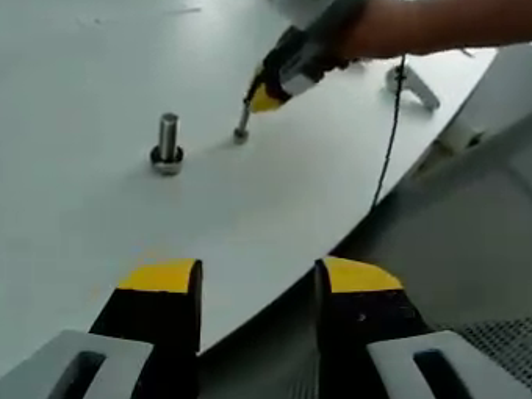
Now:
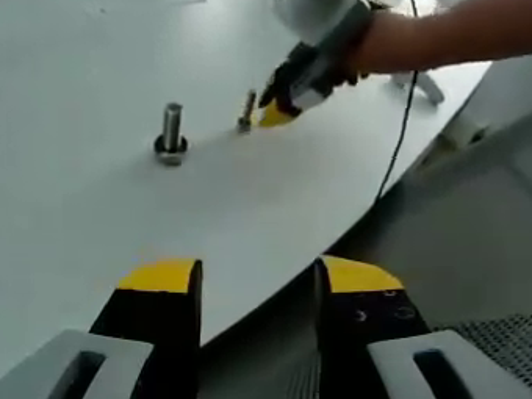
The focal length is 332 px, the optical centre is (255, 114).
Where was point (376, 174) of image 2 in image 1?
[370, 179]
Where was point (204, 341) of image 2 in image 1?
[205, 346]
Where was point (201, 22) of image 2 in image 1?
[195, 31]
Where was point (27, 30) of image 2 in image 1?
[23, 41]
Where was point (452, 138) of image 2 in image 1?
[449, 144]
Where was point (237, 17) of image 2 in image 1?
[231, 27]
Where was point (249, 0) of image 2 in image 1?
[244, 9]
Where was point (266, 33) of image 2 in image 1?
[261, 42]
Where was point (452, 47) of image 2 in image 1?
moved
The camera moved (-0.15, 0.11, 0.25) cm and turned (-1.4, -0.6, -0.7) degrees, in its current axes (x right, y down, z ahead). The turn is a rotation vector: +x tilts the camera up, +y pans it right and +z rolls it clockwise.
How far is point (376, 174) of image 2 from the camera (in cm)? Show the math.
Same point in image 1: (370, 179)
Lens distortion: too large to triangulate
Depth by eye ≈ 41.9 cm
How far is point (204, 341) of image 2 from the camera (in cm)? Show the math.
Same point in image 1: (205, 346)
Lens distortion: too large to triangulate
Depth by eye ≈ 21.4 cm
